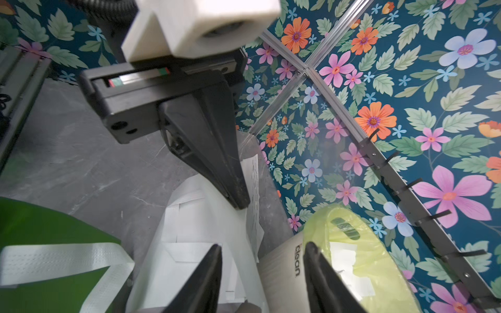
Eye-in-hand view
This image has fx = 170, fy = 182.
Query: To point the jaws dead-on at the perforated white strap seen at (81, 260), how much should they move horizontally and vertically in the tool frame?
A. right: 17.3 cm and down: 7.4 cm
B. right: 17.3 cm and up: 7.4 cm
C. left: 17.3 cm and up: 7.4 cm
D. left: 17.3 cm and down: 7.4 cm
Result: D
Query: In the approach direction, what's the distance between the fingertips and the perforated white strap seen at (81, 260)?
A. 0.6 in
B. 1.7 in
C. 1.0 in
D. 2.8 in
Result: B
